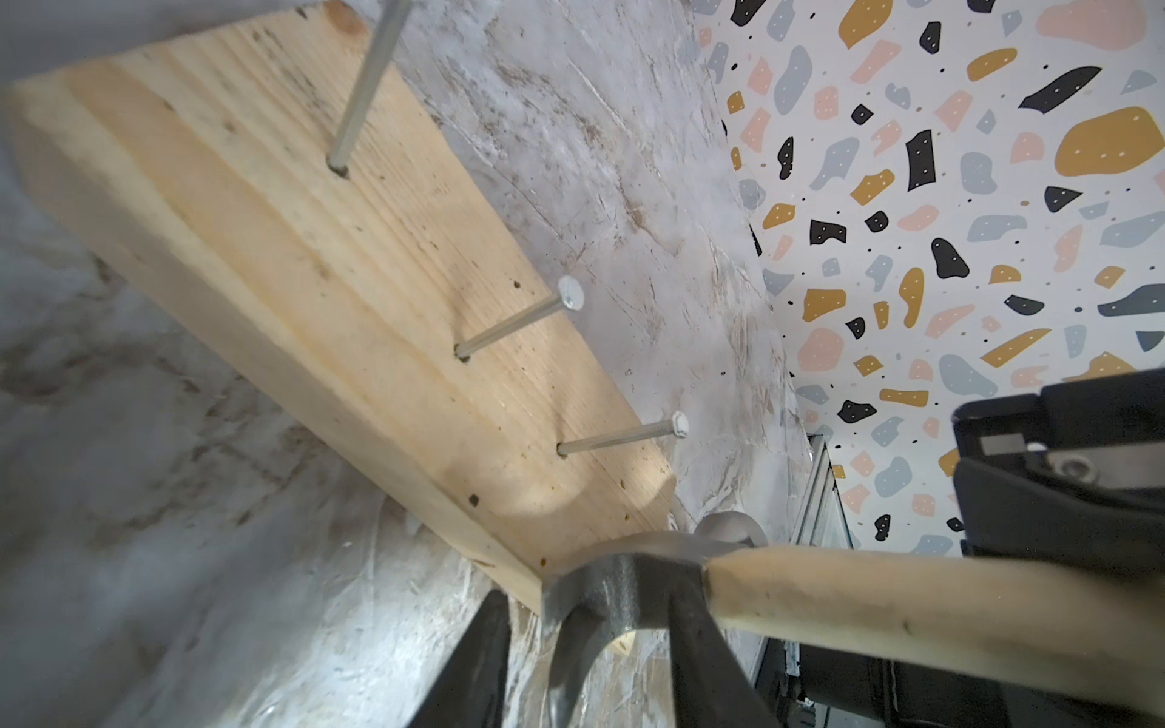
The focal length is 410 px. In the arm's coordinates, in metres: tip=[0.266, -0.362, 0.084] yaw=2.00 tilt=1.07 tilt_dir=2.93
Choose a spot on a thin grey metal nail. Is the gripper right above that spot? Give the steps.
Thin grey metal nail: at (568, 299)
Spot straight below the gripper: (425, 581)
Gap right in the image ≈ -0.024 m (measured parallel to the ground, though from here the point appears right of the landing spot)
Gap up in the image ≈ 0.059 m
Image right, in the arm's axes = (cos(yaw), sin(yaw)) = (cos(2.00), sin(2.00)) = (-0.416, 0.909)
Image up, in the arm's axes = (-sin(yaw), cos(yaw)) = (-0.909, -0.416)
Move = gap right × image right + gap up × image up = -0.024 × (-0.416, 0.909) + 0.059 × (-0.909, -0.416) = (-0.044, -0.046) m
New position = tip + move = (0.266, -0.362) + (-0.044, -0.046) = (0.222, -0.408) m
Distance to move = √((-0.044)² + (-0.046)²) = 0.064 m
Lined up (within 0.02 m)? 0.064 ≥ 0.02, so no
